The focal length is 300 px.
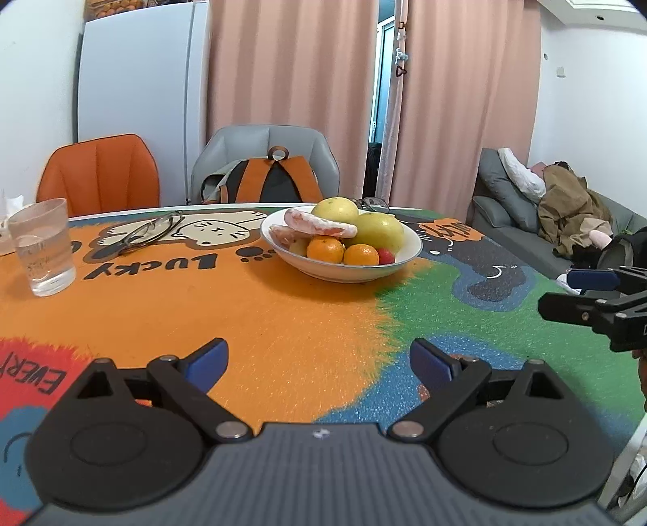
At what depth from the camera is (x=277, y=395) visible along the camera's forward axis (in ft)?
0.639

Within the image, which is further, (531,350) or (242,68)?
(242,68)

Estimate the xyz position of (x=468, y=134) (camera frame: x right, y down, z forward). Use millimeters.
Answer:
(1030, -938, 1767)

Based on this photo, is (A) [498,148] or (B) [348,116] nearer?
(B) [348,116]

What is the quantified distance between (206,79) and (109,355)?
1532mm

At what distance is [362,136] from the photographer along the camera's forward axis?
1575mm

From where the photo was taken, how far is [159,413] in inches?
2.38

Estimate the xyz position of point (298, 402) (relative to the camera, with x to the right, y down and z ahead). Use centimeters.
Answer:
(-1.6, 9.0, 19.1)

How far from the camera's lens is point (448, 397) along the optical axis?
0.071 m

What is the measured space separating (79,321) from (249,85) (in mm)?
1515

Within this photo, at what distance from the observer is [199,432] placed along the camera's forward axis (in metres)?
0.060

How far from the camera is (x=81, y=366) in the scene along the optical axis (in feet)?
0.589

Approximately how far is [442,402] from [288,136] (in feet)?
3.305

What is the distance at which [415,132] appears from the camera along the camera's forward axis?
64.57 inches

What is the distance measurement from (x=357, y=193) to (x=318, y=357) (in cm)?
160.6

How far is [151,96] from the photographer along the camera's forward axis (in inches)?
33.95

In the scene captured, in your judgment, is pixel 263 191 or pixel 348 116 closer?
pixel 263 191

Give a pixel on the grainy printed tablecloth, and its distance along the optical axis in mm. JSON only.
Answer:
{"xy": [251, 316], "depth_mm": 272}
